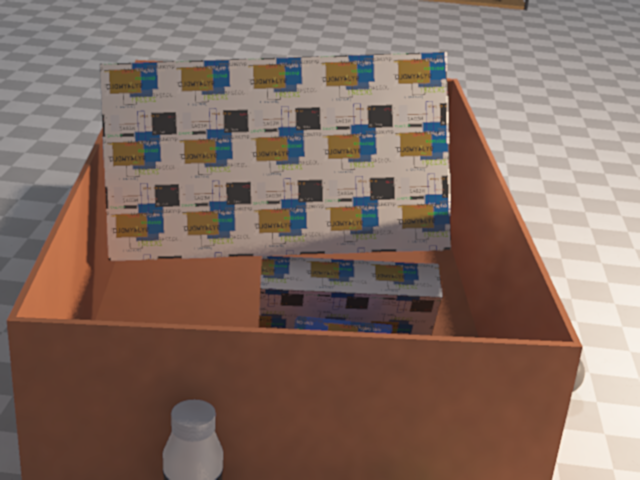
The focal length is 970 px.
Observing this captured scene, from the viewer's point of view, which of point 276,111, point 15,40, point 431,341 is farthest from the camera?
point 15,40

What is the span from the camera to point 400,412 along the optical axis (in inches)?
27.70

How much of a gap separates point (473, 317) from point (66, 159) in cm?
62.6

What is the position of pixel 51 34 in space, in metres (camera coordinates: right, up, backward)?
(-0.512, 0.392, -1.848)

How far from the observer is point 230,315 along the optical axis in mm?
998

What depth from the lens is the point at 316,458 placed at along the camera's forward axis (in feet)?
2.368

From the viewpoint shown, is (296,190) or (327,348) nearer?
(327,348)

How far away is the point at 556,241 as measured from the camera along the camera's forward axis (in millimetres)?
1208

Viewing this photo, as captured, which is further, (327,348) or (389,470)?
(389,470)

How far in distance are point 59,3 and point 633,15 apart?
1.326 m

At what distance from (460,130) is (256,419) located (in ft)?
1.824

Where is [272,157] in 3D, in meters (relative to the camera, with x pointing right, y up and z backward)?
(-0.044, 0.076, -0.895)

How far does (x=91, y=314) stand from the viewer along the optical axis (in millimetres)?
950

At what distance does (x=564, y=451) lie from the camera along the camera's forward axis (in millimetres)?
844

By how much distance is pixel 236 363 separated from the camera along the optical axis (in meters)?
0.681

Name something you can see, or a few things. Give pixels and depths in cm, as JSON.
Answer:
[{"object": "box", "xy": [350, 292], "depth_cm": 88.7}]

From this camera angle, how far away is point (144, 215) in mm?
900

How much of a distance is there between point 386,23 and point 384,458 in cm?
150.7
